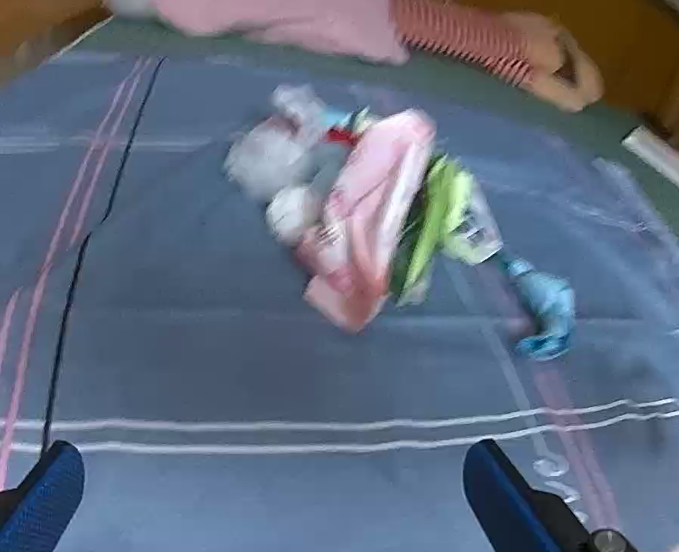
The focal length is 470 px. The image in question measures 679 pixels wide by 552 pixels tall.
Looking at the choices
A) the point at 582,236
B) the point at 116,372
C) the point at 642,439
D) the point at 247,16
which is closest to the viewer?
the point at 116,372

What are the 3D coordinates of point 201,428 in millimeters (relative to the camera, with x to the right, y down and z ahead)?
(-69, 77, 219)

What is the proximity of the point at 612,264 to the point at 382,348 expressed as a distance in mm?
348

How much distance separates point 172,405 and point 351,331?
0.122m

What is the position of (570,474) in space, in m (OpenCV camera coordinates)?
(0.154, 0.122, 0.255)

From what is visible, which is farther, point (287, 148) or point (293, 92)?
point (293, 92)

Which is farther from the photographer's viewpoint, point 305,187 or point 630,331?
point 630,331

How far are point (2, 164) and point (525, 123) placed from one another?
0.807m

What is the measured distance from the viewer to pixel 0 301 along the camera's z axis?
0.232 metres

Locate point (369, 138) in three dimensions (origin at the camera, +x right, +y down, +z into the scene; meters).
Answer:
(0.020, -0.084, 0.280)

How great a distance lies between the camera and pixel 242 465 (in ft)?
0.694

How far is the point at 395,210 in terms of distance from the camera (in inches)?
11.17

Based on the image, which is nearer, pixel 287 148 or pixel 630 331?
pixel 287 148

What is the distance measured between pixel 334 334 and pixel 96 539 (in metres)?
0.181

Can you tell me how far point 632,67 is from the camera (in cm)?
140.3

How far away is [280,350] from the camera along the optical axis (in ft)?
0.886

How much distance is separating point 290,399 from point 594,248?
0.418 meters

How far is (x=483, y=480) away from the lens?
0.099 metres

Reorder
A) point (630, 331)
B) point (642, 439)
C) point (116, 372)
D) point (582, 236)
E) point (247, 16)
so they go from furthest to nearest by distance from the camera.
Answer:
point (247, 16) → point (582, 236) → point (630, 331) → point (642, 439) → point (116, 372)

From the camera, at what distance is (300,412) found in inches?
9.54

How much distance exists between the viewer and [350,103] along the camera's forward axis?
60.3cm

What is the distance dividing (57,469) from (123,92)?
1.703 ft

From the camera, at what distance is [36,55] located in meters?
0.565
